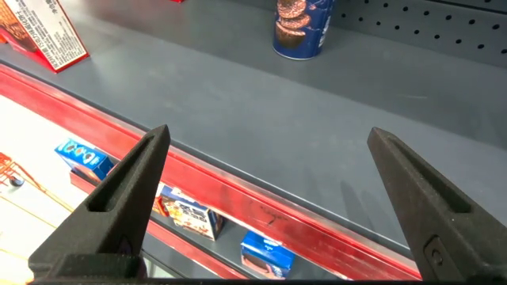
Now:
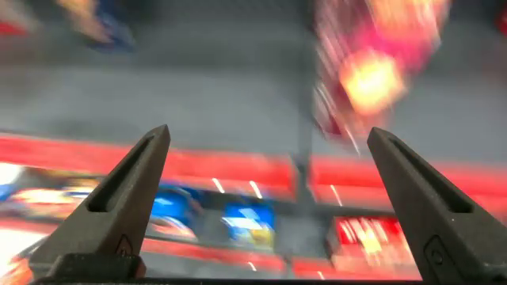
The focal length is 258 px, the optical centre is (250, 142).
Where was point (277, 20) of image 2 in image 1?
[499, 80]
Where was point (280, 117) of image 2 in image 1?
out of view
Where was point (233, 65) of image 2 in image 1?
[451, 130]
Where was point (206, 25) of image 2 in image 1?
[401, 61]
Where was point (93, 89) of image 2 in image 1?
[276, 111]
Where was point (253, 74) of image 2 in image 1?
[482, 152]
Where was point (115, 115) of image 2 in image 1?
[308, 159]
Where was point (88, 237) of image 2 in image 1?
on the gripper
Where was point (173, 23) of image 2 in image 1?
[359, 47]
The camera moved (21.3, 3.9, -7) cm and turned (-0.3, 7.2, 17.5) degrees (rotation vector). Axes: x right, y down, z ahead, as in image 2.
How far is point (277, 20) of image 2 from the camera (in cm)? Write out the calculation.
Match in image 1: (499, 80)
Lens distortion: small
Without the rotation = (499, 80) rotated by (0.3, -7.2, -17.5) degrees = (417, 24)
Shift in x = 417 - 277 = 140 px
Pixels from centre = 417 - 250 = 167 px
Depth = (focal length * move right - pixels from centre * move ahead) / shift = (258 * 21.3 - 167 * (-7)) / 140 = (5495.4 - (-1169)) / 140 = 6664.4 / 140 = 47.6 cm
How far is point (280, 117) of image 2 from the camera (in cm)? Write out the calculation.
Match in image 1: out of view, so can't triangulate
Depth ≈ 33.8 cm
